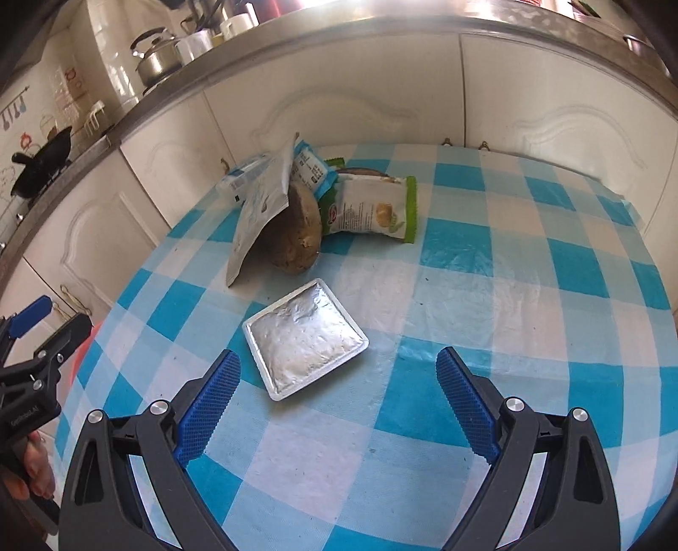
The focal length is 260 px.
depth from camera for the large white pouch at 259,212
18.1 centimetres
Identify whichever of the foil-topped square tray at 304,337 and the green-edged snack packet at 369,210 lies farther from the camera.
The green-edged snack packet
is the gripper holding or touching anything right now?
nothing, jaws are open and empty
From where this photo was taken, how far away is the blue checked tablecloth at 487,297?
15.2 centimetres
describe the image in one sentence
A gripper is over a table with a blue and white checked cloth, with a square foil-topped pack in front and a pile of packets and brown lumpy items behind it, in a kitchen with white cabinets.
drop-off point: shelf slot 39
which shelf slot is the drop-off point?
The drop-off point is shelf slot 39.
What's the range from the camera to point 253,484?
10.5 centimetres
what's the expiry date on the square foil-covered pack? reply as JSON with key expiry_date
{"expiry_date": "can't tell from the photo"}
